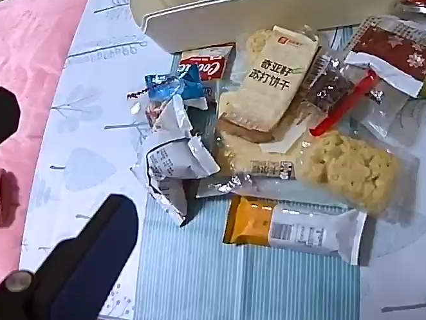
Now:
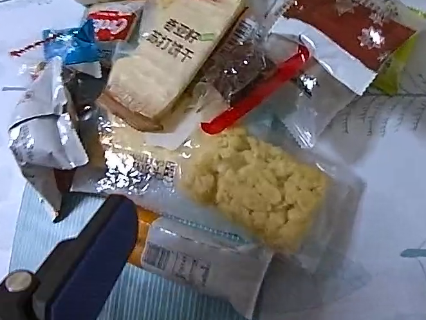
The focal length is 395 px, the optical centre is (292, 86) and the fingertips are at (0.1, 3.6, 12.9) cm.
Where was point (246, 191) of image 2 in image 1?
[347, 170]
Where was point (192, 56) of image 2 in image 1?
[289, 85]
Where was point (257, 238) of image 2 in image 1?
[357, 203]
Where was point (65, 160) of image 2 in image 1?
[201, 171]
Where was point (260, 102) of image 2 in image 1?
[346, 111]
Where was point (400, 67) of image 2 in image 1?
out of view
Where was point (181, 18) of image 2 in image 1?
[273, 58]
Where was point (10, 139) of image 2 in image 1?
[150, 160]
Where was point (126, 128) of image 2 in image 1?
[243, 142]
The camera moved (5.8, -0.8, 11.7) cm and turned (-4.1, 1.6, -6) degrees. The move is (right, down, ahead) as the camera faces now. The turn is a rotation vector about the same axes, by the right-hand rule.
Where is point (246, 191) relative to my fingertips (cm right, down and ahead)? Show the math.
Match in image 1: (347, 170)
Lens distortion: small
Without the rotation = (347, 170) rotated by (4.1, -1.6, 6) degrees = (328, 145)
Shift in x = 328 - 246 = 82 px
Pixels from centre = 328 - 292 = 36 px
Depth = (focal length * move right - pixels from centre * move ahead) / shift = (395 * 5.8 - 36 * 11.7) / 82 = (2291 - 421.2) / 82 = 1869.8 / 82 = 22.8 cm
Right of the camera: about -2.7 cm
Down from the camera: about 6.3 cm
Offset = (right, down, depth) - fingertips = (-2.7, 6.3, 22.8) - (0.1, 3.6, 12.9) = (-2.8, 2.7, 9.9) cm
Would the fingertips close on that exact spot? no
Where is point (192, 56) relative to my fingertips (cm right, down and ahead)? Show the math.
Match in image 1: (289, 85)
Lens distortion: small
Without the rotation = (289, 85) rotated by (4.1, -1.6, 6) degrees = (280, 56)
Shift in x = 280 - 192 = 88 px
Pixels from centre = 280 - 292 = -12 px
Depth = (focal length * move right - pixels from centre * move ahead) / shift = (395 * 5.8 - (-12) * 11.7) / 88 = (2291 - (-140.4)) / 88 = 2431.4 / 88 = 27.6 cm
Right of the camera: about -7.2 cm
Down from the camera: about -2.1 cm
Offset = (right, down, depth) - fingertips = (-7.2, -2.1, 27.6) - (0.1, 3.6, 12.9) = (-7.3, -5.7, 14.7) cm
Would the fingertips close on that exact spot? no
